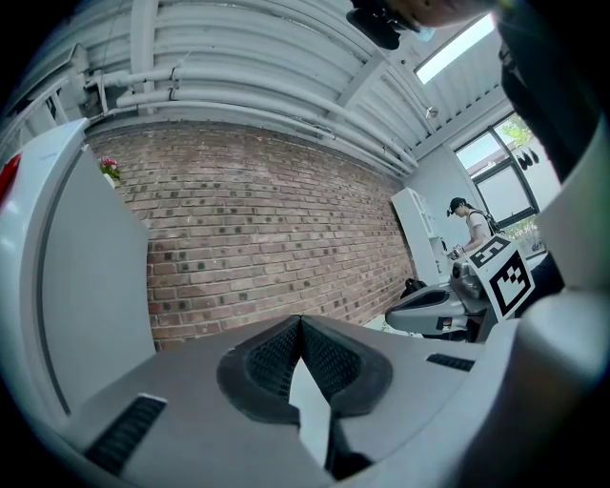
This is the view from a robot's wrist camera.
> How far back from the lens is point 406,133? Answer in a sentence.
The distance between the camera and point 406,133 comes out to 178.2 centimeters.
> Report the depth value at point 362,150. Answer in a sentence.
The distance between the camera and point 362,150 comes out to 162.5 centimeters.
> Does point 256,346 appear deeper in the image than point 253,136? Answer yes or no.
no
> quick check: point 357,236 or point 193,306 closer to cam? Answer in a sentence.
Of point 357,236 and point 193,306, the camera is closer to point 193,306.
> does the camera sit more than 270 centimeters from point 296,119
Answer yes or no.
no
